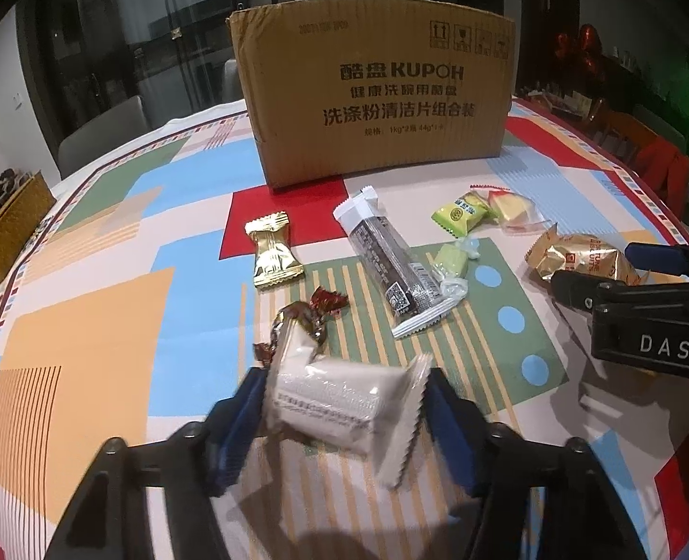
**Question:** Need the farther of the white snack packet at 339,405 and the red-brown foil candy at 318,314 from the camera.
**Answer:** The red-brown foil candy

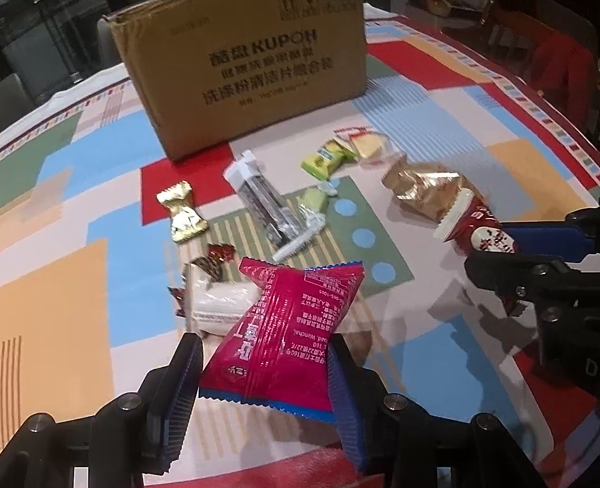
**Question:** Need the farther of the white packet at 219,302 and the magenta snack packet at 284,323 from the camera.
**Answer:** The white packet

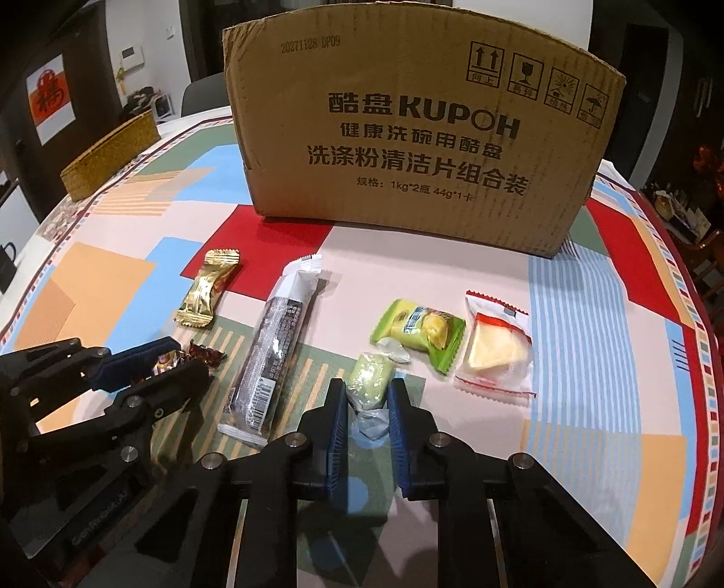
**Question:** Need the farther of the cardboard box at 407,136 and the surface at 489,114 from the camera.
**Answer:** The cardboard box at 407,136

